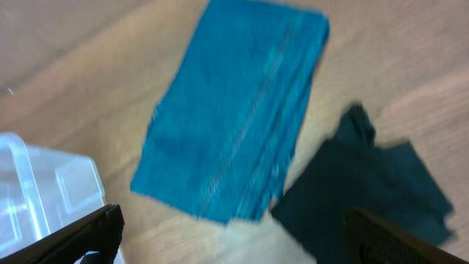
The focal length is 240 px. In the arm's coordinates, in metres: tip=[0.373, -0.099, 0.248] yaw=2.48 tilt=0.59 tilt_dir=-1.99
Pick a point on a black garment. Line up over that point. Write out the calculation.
Black garment: at (368, 177)
Where the gripper would land: (259, 181)
Offset right in the picture ≈ 0.140 m
Offset up in the picture ≈ 0.006 m
Picture right, in the arm's axes = (cos(yaw), sin(yaw)) = (cos(2.48), sin(2.48)) = (-0.789, 0.614)
Picture up, in the arm's axes = (-sin(yaw), cos(yaw)) = (-0.614, -0.789)
Move = offset right × picture right + offset up × picture up = 0.140 × (-0.789, 0.614) + 0.006 × (-0.614, -0.789) = (-0.114, 0.081) m
Goal = tip + move = (0.373, -0.099) + (-0.114, 0.081) = (0.259, -0.018) m
Distance to move = √((-0.114)² + 0.081²) = 0.140 m
Lined up before moving (within 0.02 m)? 0.140 ≥ 0.02, so no
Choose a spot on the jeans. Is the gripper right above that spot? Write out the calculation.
Jeans: at (218, 150)
Where the gripper would land: (259, 181)
Offset right in the picture ≈ -0.052 m
Offset up in the picture ≈ 0.039 m
Picture right, in the arm's axes = (cos(yaw), sin(yaw)) = (cos(2.48), sin(2.48)) = (-0.789, 0.614)
Picture up, in the arm's axes = (-sin(yaw), cos(yaw)) = (-0.614, -0.789)
Move = offset right × picture right + offset up × picture up = -0.052 × (-0.789, 0.614) + 0.039 × (-0.614, -0.789) = (0.017, -0.063) m
Goal = tip + move = (0.373, -0.099) + (0.017, -0.063) = (0.390, -0.162) m
Distance to move = √(0.017² + (-0.063)²) = 0.065 m
Lined up (within 0.02 m)? 0.065 ≥ 0.02, so no
